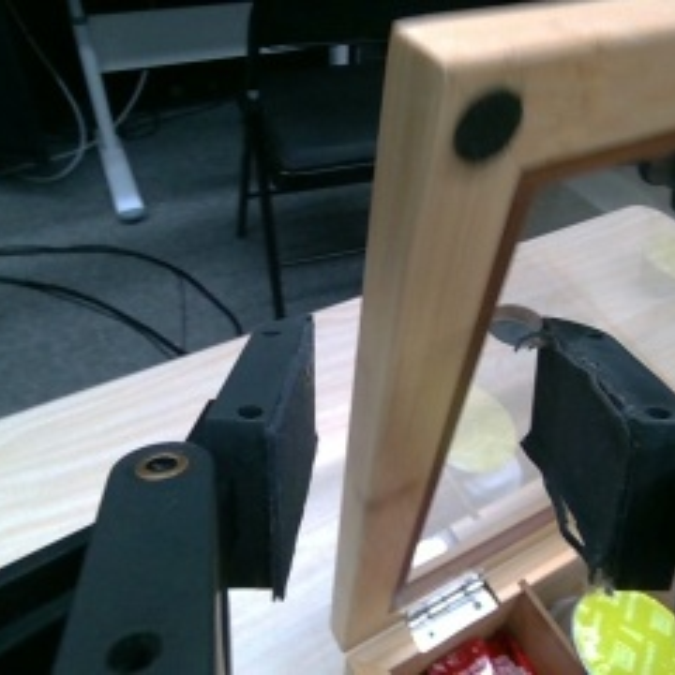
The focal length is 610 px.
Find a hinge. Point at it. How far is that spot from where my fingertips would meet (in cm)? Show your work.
Where the fingertips would meet: at (429, 378), depth ≈ 11.4 cm
Hinge: at (448, 611), depth ≈ 24.9 cm
Forward = object depth - fingertip depth = 24.9 - 11.4 = 13.5 cm
Right of the fingertips ≈ 2.0 cm
Down from the fingertips ≈ 10.5 cm
Distance = sqrt(forward^2 + right^2 + down^2) = sqrt(13.5^2 + 2.0^2 + 10.5^2) = 17.2 cm
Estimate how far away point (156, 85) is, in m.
2.09
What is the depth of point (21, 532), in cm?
33.8
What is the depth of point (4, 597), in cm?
6.1
